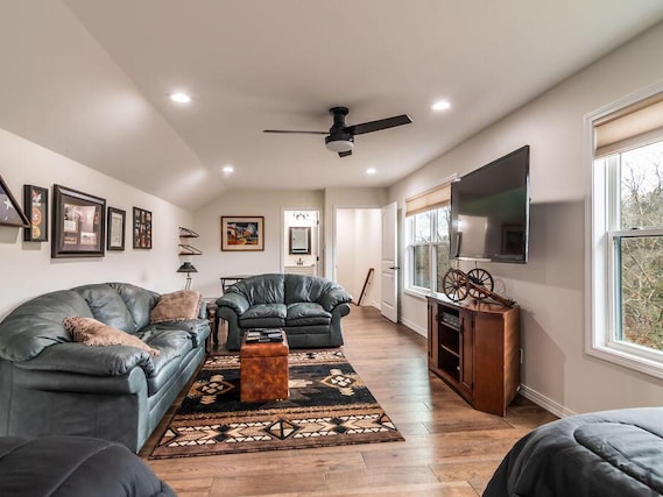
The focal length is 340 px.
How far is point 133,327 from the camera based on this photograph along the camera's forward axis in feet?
10.6

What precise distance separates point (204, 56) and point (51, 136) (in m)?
1.35

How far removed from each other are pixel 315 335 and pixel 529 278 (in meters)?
2.56

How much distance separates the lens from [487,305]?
3.00 m

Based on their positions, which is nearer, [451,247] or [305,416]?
[305,416]

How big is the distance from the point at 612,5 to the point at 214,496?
3222 mm

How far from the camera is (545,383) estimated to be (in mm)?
2756

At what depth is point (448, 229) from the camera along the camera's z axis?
452 cm

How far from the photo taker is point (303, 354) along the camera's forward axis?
13.7ft

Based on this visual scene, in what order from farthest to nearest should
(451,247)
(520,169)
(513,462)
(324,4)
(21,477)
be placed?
(451,247) > (520,169) > (324,4) > (513,462) > (21,477)

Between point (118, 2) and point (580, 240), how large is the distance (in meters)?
3.09

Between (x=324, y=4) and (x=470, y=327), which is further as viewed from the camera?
(x=470, y=327)

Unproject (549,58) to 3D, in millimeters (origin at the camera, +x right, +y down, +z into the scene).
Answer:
(1411, -1232, 2279)

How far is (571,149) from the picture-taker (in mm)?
2545

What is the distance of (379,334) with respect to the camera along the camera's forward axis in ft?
17.0

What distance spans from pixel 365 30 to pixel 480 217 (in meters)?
1.91

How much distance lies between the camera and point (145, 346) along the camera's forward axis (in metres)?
2.47

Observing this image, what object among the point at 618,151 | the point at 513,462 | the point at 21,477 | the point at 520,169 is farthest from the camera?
the point at 520,169

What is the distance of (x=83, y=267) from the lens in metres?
3.07

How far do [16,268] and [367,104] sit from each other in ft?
9.42

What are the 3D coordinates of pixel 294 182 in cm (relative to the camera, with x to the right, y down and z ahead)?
(-67, -118, 614)

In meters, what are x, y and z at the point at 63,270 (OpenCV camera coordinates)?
(-2.21, 0.18, 2.78)

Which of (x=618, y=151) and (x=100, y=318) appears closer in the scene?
(x=618, y=151)
